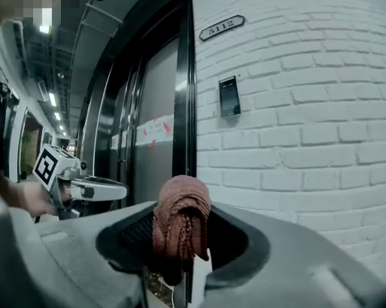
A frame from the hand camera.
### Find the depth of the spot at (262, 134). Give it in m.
0.331 m

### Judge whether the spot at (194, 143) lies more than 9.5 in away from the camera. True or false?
True

